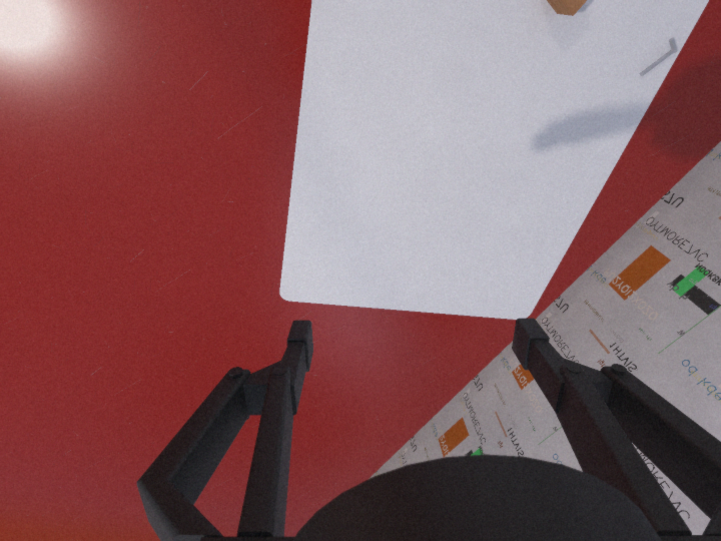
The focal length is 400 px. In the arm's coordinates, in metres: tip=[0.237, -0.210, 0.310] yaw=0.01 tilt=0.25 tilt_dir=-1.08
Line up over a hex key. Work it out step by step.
Hex key: at (662, 58)
Going straight down, the gripper lands at: (352, 139)
Gap right in the picture ~ 0.292 m
Gap up in the picture ~ 0.062 m
Picture right, in the arm's axes = (cos(yaw), sin(yaw)) = (cos(0.01), sin(0.01)) = (1.000, 0.010)
Picture up, in the arm's axes = (-sin(yaw), cos(yaw)) = (-0.010, 1.000)
Move = gap right * picture right + gap up * picture up = 0.292 * (1.000, 0.010) + 0.062 * (-0.010, 1.000) = (0.291, 0.065) m
Goal = tip + move = (0.237, -0.210) + (0.291, 0.065) = (0.528, -0.145) m
Distance to move = sqrt(0.291**2 + 0.065**2) = 0.298 m
Lined up before the move (within 0.02 m)? 0.298 >= 0.02, so no
